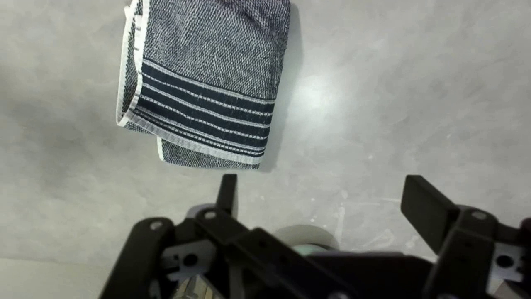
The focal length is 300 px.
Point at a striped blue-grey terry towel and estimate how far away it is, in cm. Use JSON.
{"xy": [213, 62], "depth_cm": 39.7}
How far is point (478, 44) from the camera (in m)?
0.41
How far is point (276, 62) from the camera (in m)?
0.40
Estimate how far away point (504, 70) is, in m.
0.43
